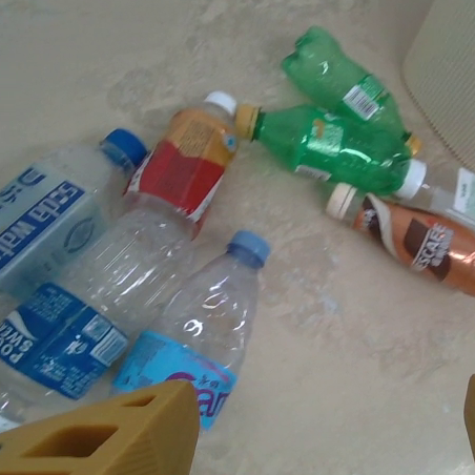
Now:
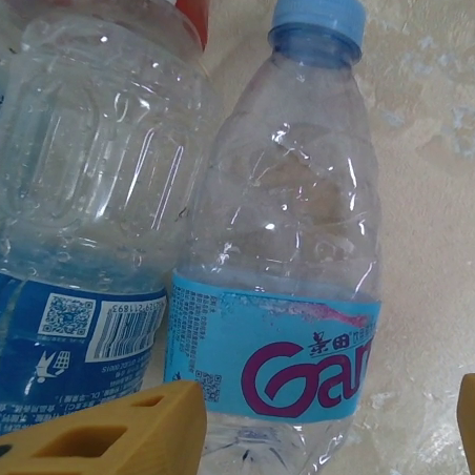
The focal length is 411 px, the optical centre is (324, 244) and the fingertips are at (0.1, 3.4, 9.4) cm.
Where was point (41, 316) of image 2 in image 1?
[87, 323]
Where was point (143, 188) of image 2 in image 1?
[151, 287]
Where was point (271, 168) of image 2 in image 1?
[209, 298]
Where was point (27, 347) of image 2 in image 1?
[73, 334]
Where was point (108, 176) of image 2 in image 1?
[142, 276]
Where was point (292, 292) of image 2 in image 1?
[200, 353]
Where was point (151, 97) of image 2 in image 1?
[174, 253]
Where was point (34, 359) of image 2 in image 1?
[72, 341]
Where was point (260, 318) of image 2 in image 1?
[182, 359]
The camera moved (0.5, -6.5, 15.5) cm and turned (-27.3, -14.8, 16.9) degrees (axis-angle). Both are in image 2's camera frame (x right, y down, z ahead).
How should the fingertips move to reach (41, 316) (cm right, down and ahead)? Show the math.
In image 1: (87, 323)
Lens distortion: small
Corrected for the turn = (87, 323) rotated by (27.3, 14.8, -16.9) degrees = (215, 172)
Disparity in x = 215 − 41 = 174 px
Pixels from centre = 215 − 324 = -109 px
Depth = (focal length × move right − pixels from centre × move ahead) ÷ disparity = (411 × 0.5 − (-109) × 15.5) ÷ 174 = (205.5 − (-1689.5)) ÷ 174 = 1895 ÷ 174 = 10.9 cm
Right of the camera = (x − centre x) × depth ÷ focal length = (41 − 324) × 10.9 ÷ 411 = -7.5 cm
Down from the camera = (y − centre y) × depth ÷ focal length = (316 − 244) × 10.9 ÷ 411 = 1.9 cm
From the fingertips = (right, down, depth) − fingertips = (-7.5, 1.9, 10.9) − (0.1, 3.4, 9.4) = (-7.6, -1.5, 1.5) cm
Between the fingers? no
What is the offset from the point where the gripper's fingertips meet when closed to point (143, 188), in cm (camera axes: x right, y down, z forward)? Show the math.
In image 1: (151, 287)
Lens distortion: small
Corrected for the turn = (151, 287) rotated by (27.3, 14.8, -16.9) degrees = (252, 123)
Disparity in x = 252 − 143 = 109 px
Pixels from centre = 252 − 324 = -72 px
Depth = (focal length × move right − pixels from centre × move ahead) ÷ disparity = (411 × 0.5 − (-72) × 15.5) ÷ 109 = (205.5 − (-1116)) ÷ 109 = 1321.5 ÷ 109 = 12.1 cm
Right of the camera = (x − centre x) × depth ÷ focal length = (143 − 324) × 12.1 ÷ 411 = -5.3 cm
Down from the camera = (y − centre y) × depth ÷ focal length = (188 − 244) × 12.1 ÷ 411 = -1.6 cm
From the fingertips = (right, down, depth) − fingertips = (-5.3, -1.6, 12.1) − (0.1, 3.4, 9.4) = (-5.4, -5.0, 2.7) cm
Between the fingers? no
